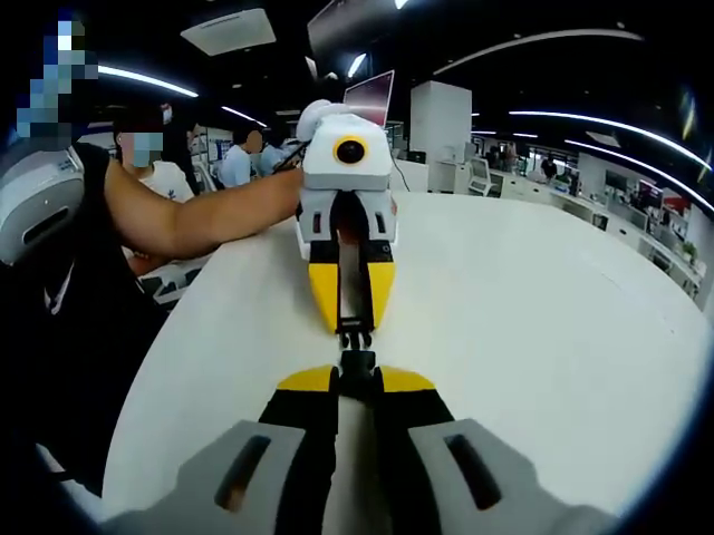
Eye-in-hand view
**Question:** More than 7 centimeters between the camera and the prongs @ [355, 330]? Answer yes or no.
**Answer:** yes

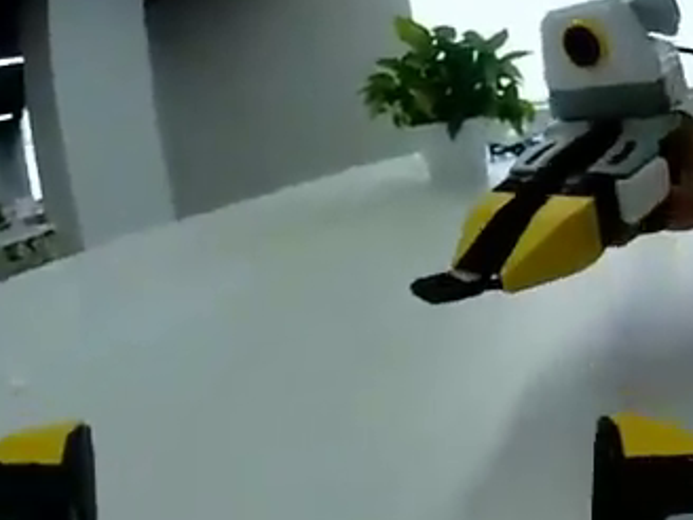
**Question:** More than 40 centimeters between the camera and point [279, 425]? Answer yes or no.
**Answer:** no

